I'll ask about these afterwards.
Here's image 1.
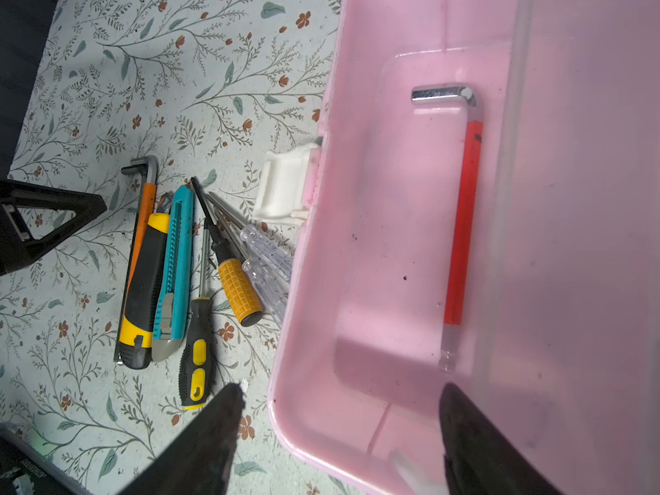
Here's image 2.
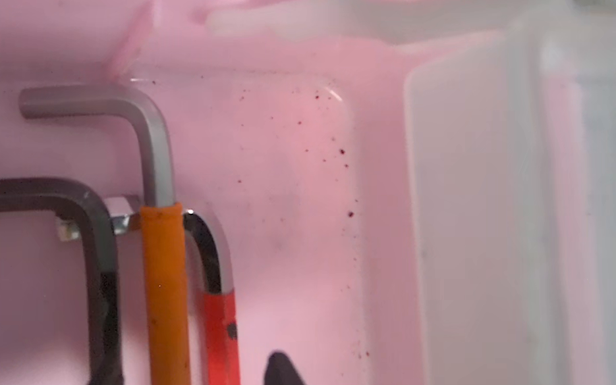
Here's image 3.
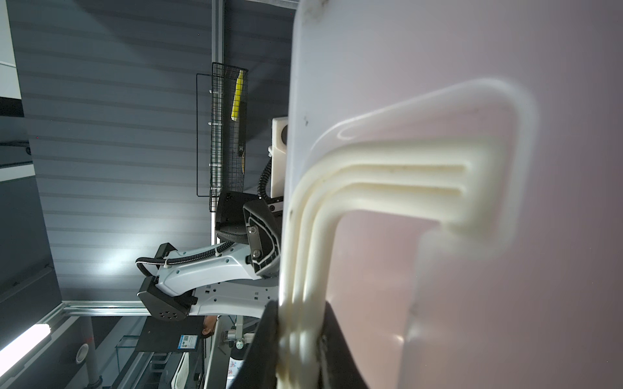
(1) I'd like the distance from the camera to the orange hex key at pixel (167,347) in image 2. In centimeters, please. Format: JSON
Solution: {"estimate_cm": 11.7}
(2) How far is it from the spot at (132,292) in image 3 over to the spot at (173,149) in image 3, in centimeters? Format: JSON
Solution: {"estimate_cm": 52.7}
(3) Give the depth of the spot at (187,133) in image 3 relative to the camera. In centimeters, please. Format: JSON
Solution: {"estimate_cm": 70.8}
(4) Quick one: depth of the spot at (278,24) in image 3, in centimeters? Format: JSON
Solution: {"estimate_cm": 67.1}
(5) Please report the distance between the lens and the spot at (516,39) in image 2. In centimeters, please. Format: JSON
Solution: {"estimate_cm": 7.0}
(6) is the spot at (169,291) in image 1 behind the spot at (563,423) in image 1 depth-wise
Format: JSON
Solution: {"estimate": true}
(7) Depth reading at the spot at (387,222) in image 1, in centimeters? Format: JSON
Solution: {"estimate_cm": 20.4}
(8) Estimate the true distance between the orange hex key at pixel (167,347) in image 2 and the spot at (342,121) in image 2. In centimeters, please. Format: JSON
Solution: {"estimate_cm": 9.7}
